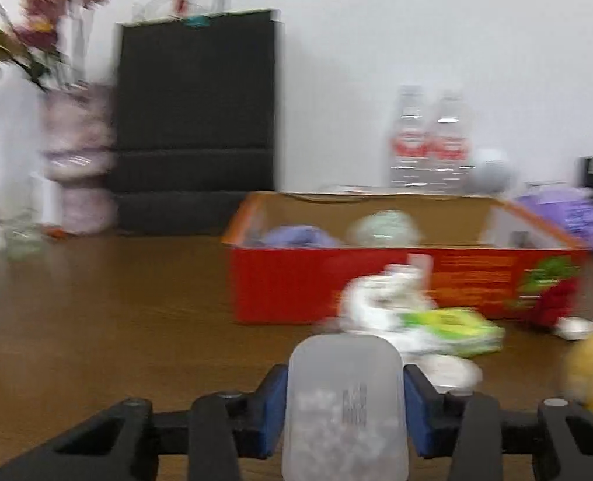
What is the distance between the camera and the spot at 127,169, in metres? Reply in plain English. -> About 0.619 m.
What is the distance between the camera and the spot at 223,113, in metres? Reply in plain English. -> About 0.592 m.
What is the distance between the camera and the spot at 96,29, in metres? Reply in plain English. -> About 0.659 m.
What is the distance between the camera and the spot at 292,160, in metres? Reply in plain English. -> About 0.725 m.
What is the distance between the camera and the spot at 173,162, in metres? Reply in plain English. -> About 0.614 m.
